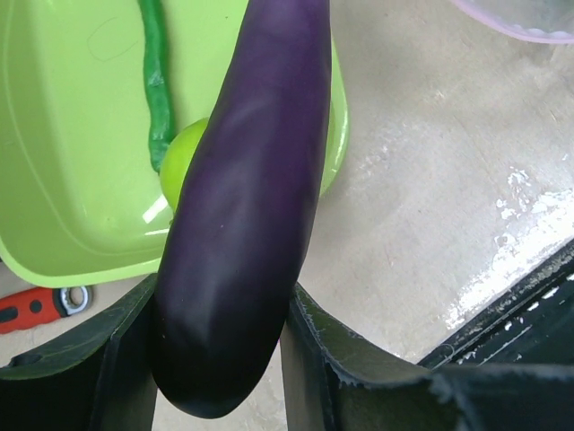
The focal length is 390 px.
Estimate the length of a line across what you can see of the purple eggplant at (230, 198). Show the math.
Actual size ~ 4.3 cm
Opposite edges: (184, 185), (313, 223)
Size in the image = sqrt((313 - 184)**2 + (223 - 185)**2) = 134 px
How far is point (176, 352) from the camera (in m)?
0.108
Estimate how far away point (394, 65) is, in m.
0.293
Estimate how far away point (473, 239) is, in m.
0.275
